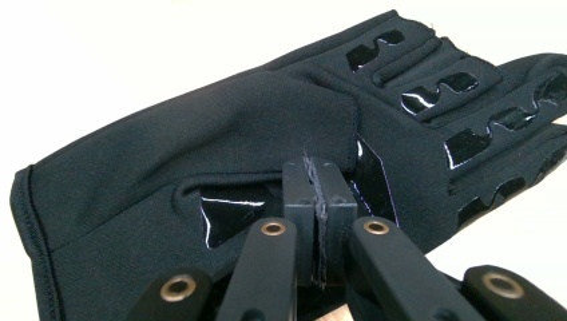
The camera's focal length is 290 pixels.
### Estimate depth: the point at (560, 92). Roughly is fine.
0.16 m, roughly.

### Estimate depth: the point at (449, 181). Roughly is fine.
0.13 m, roughly.

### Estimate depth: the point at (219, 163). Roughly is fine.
0.14 m, roughly.

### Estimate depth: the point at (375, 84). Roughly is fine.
0.17 m, roughly.

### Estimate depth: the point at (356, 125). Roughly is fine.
0.15 m, roughly.

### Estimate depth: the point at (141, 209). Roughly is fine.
0.13 m, roughly.

